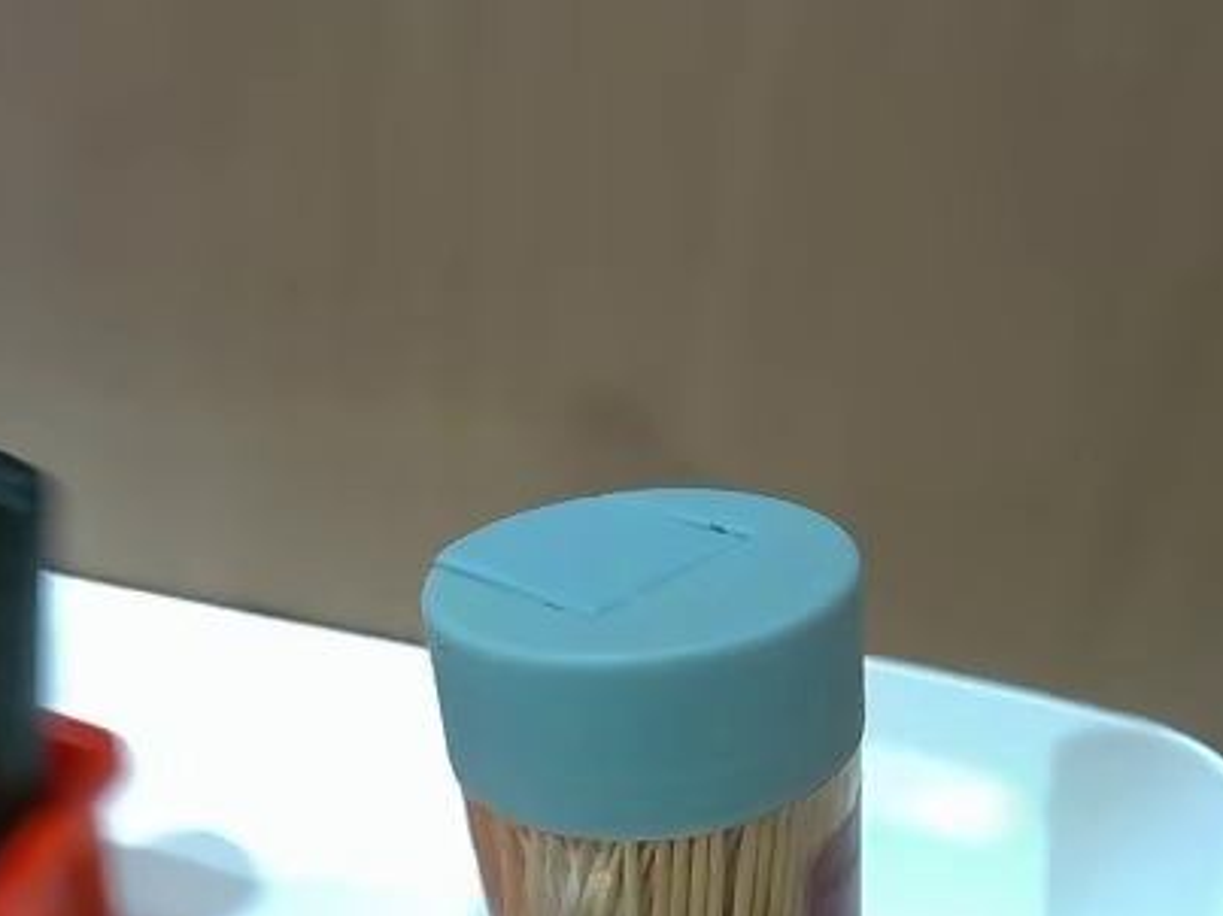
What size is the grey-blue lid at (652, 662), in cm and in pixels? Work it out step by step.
Actual size ≈ 4.2 cm
Opposite edges: (438, 686), (860, 639)
Size in the image = √((860 - 438)² + (686 - 639)²) = 425 px
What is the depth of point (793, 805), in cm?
11.8
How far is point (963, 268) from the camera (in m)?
0.409
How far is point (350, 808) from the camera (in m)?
0.447
